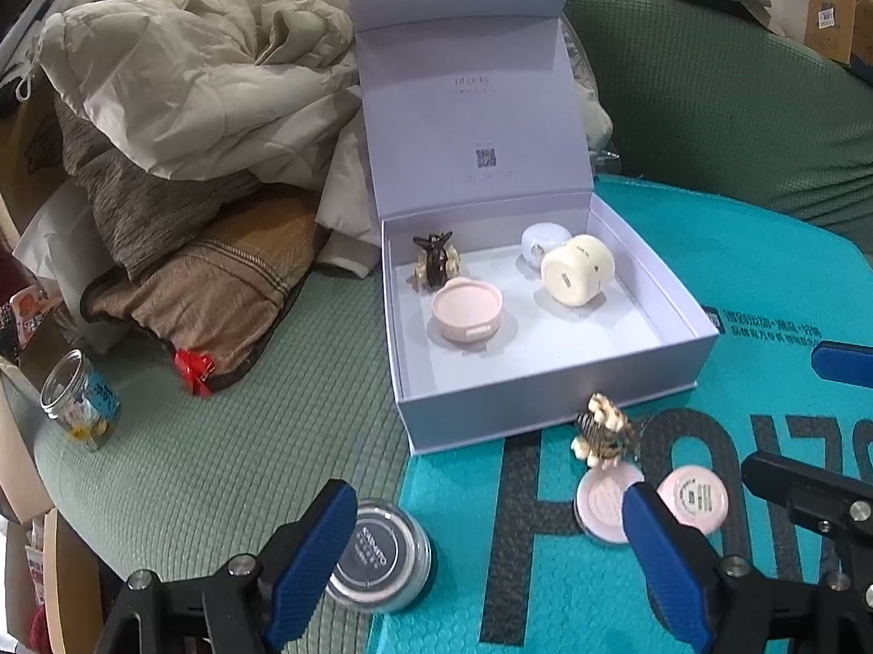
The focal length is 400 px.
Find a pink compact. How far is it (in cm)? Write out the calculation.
Position in the image: (466, 311)
Edge pixels: (432, 311), (501, 311)
Apparent size = 501 - 432 = 69 px
Physical size ≈ 5.5 cm
Depth = focal length × physical size / apparent size = 400 × 5.5 / 69 = 31.9 cm
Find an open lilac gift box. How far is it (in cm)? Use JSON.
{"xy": [555, 404], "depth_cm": 25.2}
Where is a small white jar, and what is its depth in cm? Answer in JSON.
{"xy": [539, 240], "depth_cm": 34.8}
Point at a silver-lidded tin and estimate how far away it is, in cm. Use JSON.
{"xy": [381, 556], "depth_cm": 18.9}
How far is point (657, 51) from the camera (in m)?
0.392
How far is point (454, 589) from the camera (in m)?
0.202
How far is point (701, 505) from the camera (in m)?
0.210
